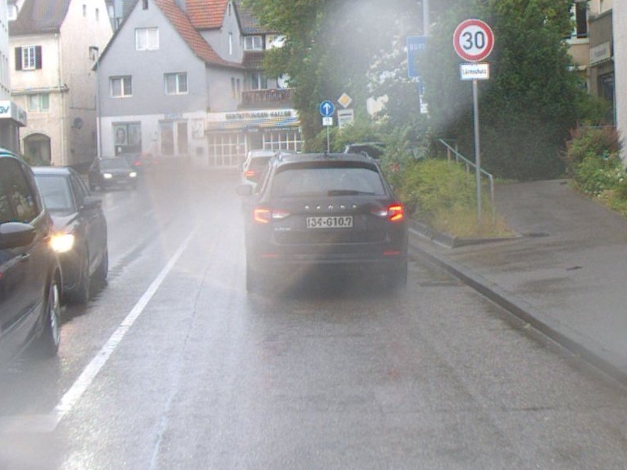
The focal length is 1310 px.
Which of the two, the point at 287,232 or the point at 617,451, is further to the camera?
the point at 287,232

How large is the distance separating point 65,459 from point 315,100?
53833 mm

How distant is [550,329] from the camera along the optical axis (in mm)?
11067

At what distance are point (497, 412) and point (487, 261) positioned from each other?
846 cm

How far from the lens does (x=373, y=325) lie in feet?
38.9

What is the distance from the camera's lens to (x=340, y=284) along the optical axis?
13.3 m

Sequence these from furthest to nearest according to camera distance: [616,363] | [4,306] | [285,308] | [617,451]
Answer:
1. [285,308]
2. [616,363]
3. [4,306]
4. [617,451]

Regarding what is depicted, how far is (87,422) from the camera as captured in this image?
793 cm

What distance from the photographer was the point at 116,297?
15.0 m

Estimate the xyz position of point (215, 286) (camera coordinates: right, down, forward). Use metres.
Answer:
(-1.14, 0.57, 15.47)

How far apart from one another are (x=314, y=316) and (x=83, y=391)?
4.11 metres

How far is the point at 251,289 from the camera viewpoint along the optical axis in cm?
1333

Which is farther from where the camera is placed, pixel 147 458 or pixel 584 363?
pixel 584 363

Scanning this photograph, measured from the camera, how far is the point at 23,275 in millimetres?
8667

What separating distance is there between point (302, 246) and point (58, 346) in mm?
3489

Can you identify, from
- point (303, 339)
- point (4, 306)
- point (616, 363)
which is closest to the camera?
point (4, 306)

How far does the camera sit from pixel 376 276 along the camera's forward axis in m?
13.3

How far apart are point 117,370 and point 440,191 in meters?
11.8

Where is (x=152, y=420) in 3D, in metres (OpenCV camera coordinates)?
(-0.96, 1.06, 7.99)

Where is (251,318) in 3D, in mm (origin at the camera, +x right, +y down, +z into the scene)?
(-610, 773, 13020)

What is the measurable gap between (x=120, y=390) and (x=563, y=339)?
368 cm

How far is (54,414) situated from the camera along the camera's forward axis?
8301mm
